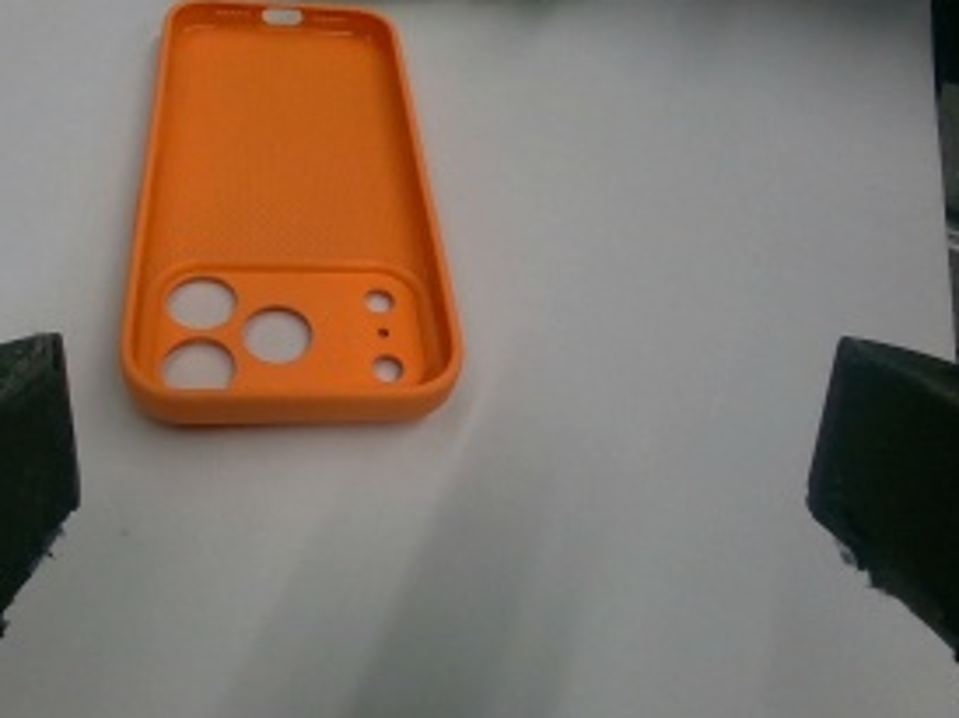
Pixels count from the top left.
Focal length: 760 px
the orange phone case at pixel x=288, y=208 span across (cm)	7.6
